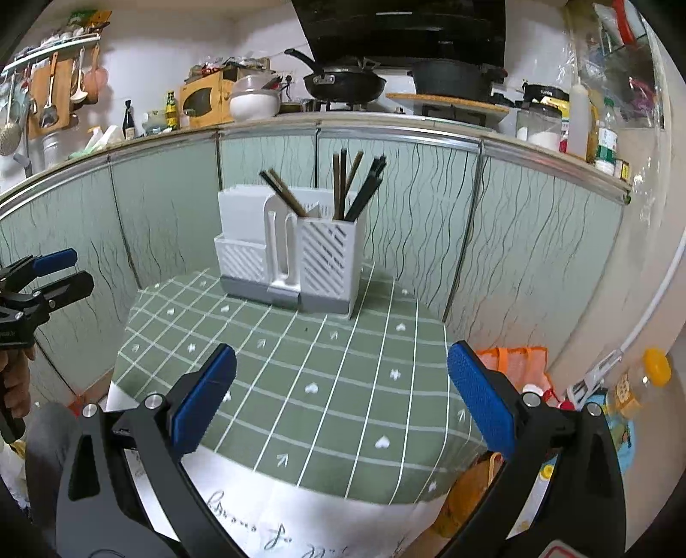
Q1. Which is farther away in this picture, the point at (312,348) or the point at (250,108)?
A1. point at (250,108)

Q2. Assess if the point at (374,187) is at a larger distance from the camera than the point at (176,252).
A2. no

Q3. Compute the depth of the point at (319,419) in camera coordinates. Measure in inches. Number only.
A3. 10.5

Q4. Which of the two, the point at (353,368) or the point at (518,185), is further from the camera?
A4. point at (518,185)

Q5. Give the 3D distance separating the point at (176,252) and the point at (518,185). Measure in inches. Number only.
A5. 43.0

